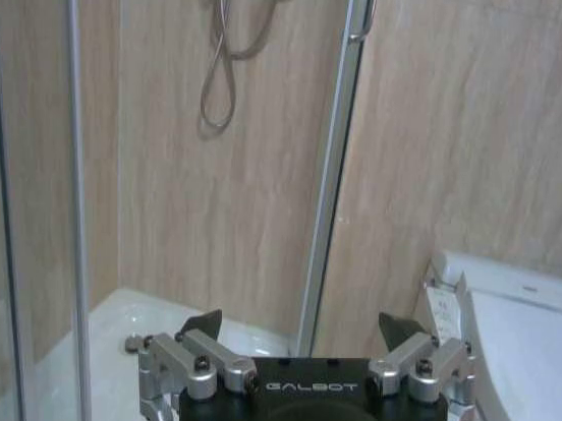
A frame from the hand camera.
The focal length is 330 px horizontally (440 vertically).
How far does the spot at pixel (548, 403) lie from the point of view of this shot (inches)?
About 30.5 in.
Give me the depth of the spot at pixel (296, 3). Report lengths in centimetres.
About 118.1 cm.
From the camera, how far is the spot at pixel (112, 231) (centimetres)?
About 139.7 cm.
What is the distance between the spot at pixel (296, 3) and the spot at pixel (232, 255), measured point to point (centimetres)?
About 76.6 cm.
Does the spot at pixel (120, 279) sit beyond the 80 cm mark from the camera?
Yes.
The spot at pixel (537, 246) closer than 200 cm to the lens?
Yes.
